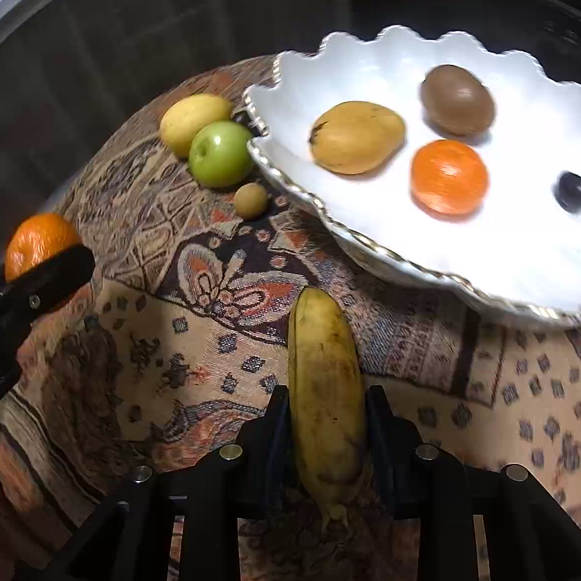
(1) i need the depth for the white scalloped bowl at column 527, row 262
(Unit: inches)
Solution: 5.8 inches
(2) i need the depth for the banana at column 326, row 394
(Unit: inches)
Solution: 4.0 inches
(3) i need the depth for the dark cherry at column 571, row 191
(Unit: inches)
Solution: 5.7 inches
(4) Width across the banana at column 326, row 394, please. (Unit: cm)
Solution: 2.6 centimetres
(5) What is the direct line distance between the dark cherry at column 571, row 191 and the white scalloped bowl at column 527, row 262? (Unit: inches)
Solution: 2.9 inches
